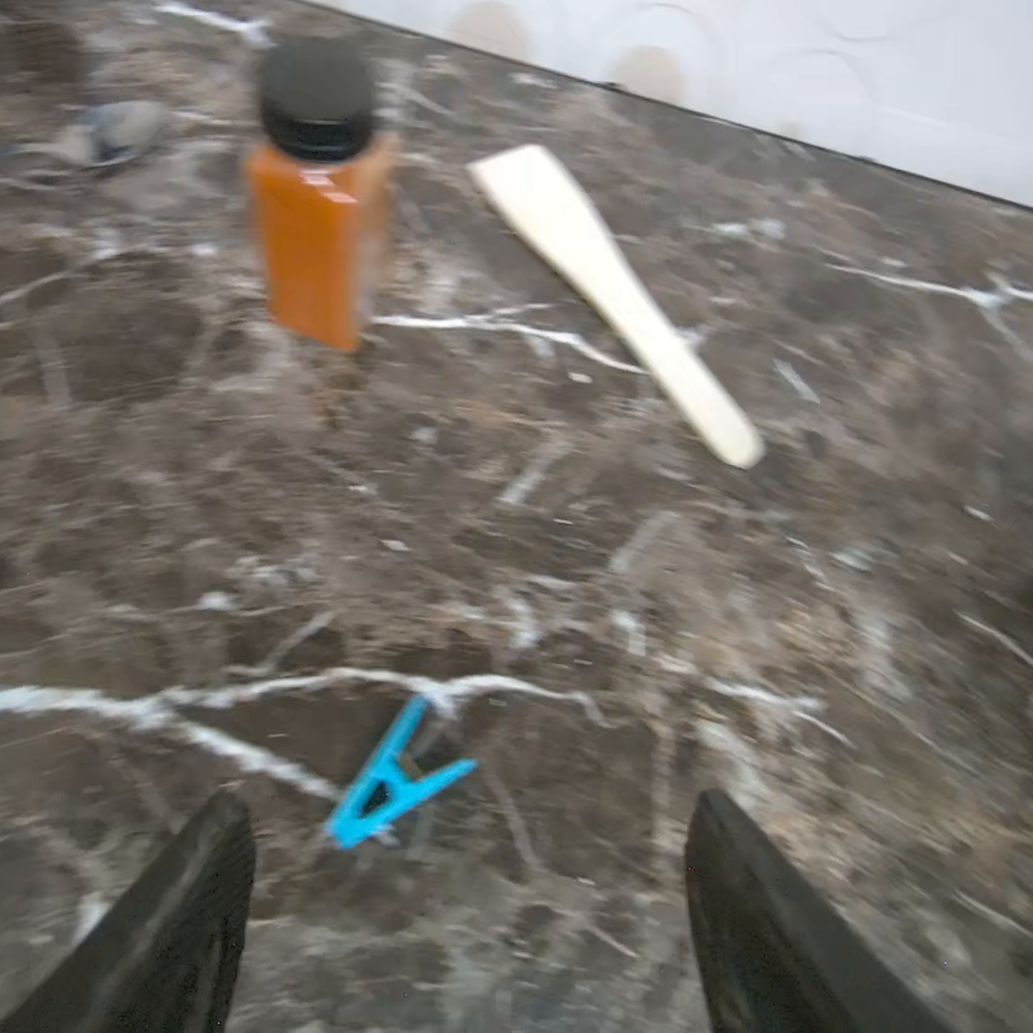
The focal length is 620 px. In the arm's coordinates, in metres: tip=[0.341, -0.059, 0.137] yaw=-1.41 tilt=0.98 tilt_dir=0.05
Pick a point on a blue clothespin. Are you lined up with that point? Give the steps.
Blue clothespin: at (392, 786)
Going straight down, the gripper lands at: (401, 835)
Error right in the picture ~ -0.005 m
Error up in the picture ~ 0.013 m
Picture right, in the arm's axes = (cos(yaw), sin(yaw)) = (cos(-1.41), sin(-1.41)) = (0.160, -0.987)
Picture up, in the arm's axes = (-sin(yaw), cos(yaw)) = (0.987, 0.160)
Move = error right * picture right + error up * picture up = -0.005 * (0.160, -0.987) + 0.013 * (0.987, 0.160) = (0.012, 0.007) m
New position = tip + move = (0.341, -0.059) + (0.012, 0.007) = (0.353, -0.052) m
Length of the move = sqrt(0.012**2 + 0.007**2) = 0.014 m
Lined up (within 0.02 m)? 0.014 < 0.02, so yes
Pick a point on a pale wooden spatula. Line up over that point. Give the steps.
Pale wooden spatula: at (613, 292)
Going straight down, the gripper lands at: (401, 835)
Error right in the picture ~ 0.099 m
Error up in the picture ~ 0.233 m
Picture right, in the arm's axes = (cos(yaw), sin(yaw)) = (cos(-1.41), sin(-1.41)) = (0.160, -0.987)
Picture up, in the arm's axes = (-sin(yaw), cos(yaw)) = (0.987, 0.160)
Move = error right * picture right + error up * picture up = 0.099 * (0.160, -0.987) + 0.233 * (0.987, 0.160) = (0.246, -0.060) m
New position = tip + move = (0.341, -0.059) + (0.246, -0.060) = (0.587, -0.119) m
Length of the move = sqrt(0.246**2 + (-0.060)**2) = 0.253 m
Lined up before the move (within 0.02 m)? 0.253 >= 0.02, so no
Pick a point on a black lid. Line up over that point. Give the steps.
Black lid: at (317, 97)
Going straight down, the gripper lands at: (401, 835)
Error right in the picture ~ -0.045 m
Error up in the picture ~ 0.193 m
Picture right, in the arm's axes = (cos(yaw), sin(yaw)) = (cos(-1.41), sin(-1.41)) = (0.160, -0.987)
Picture up, in the arm's axes = (-sin(yaw), cos(yaw)) = (0.987, 0.160)
Move = error right * picture right + error up * picture up = -0.045 * (0.160, -0.987) + 0.193 * (0.987, 0.160) = (0.183, 0.075) m
New position = tip + move = (0.341, -0.059) + (0.183, 0.075) = (0.524, 0.016) m
Length of the move = sqrt(0.183**2 + 0.075**2) = 0.198 m
Lined up before the move (within 0.02 m)? 0.198 >= 0.02, so no
